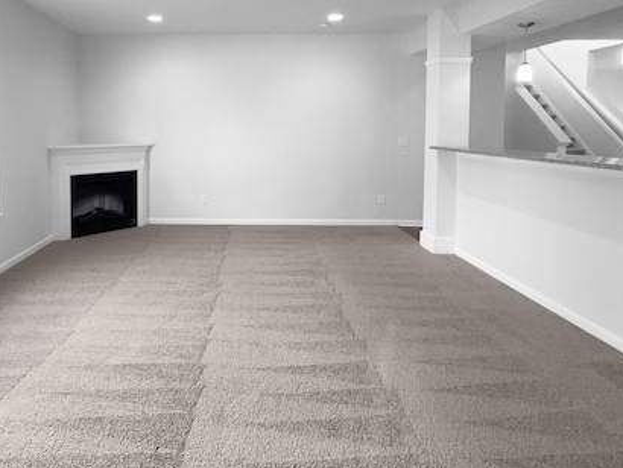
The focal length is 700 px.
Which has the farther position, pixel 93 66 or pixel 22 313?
pixel 93 66

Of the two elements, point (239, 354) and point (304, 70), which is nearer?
point (239, 354)

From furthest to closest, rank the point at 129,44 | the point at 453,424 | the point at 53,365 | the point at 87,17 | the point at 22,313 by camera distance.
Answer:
1. the point at 129,44
2. the point at 87,17
3. the point at 22,313
4. the point at 53,365
5. the point at 453,424

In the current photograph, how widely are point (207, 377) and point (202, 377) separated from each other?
0.02 metres

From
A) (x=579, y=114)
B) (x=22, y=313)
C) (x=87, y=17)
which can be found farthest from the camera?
(x=579, y=114)

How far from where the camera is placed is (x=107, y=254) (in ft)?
23.2

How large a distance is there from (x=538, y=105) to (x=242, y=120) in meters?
4.95

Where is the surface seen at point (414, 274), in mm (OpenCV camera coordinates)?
(899, 356, 6243)

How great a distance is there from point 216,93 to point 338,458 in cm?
717

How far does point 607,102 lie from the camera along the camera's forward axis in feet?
42.0

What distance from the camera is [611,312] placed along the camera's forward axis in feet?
14.1

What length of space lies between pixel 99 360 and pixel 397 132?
6.33 meters

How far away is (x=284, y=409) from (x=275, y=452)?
1.42ft

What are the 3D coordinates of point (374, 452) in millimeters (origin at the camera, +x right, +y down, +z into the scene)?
(245, 855, 2754)

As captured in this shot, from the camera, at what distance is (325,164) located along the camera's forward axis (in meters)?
9.34

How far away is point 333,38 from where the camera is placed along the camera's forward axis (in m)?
9.11

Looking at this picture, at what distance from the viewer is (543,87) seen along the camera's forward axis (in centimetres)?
1199

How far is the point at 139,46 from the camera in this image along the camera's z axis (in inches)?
357

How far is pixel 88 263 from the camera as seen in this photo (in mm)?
6559

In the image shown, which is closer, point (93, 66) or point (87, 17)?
point (87, 17)

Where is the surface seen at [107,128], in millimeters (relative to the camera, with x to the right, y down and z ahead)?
(-2724, -1407, 9176)

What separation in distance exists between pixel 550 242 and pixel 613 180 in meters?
0.90

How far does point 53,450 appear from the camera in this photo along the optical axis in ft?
8.78
